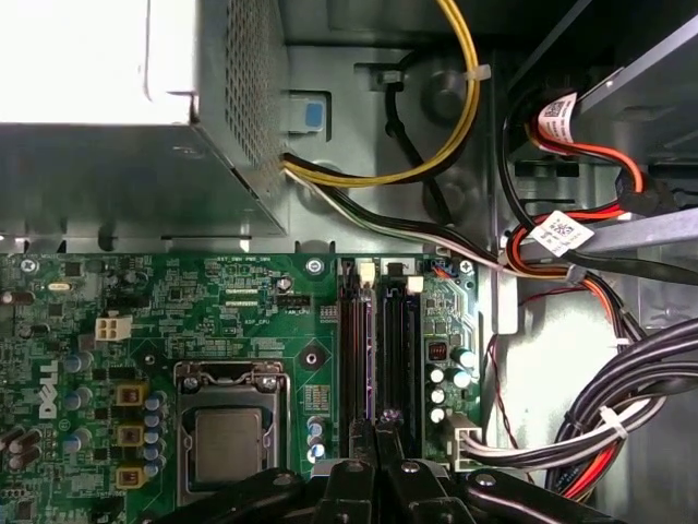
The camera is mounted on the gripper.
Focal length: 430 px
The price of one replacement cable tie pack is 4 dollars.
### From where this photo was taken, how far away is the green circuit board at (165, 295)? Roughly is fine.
approx. 202 mm

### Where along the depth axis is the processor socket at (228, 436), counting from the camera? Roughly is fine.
approx. 195 mm

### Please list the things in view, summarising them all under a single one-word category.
Electronics

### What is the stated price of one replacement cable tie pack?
4 dollars

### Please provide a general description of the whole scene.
The image shows the inside of an open metal computer case, with a green Dell motherboard at the lower left and a metal box with a perforated side above it. Bundles of black, yellow, red, orange and white cables run through the middle and right of the case. A black gripper extends into view from the bottom edge.

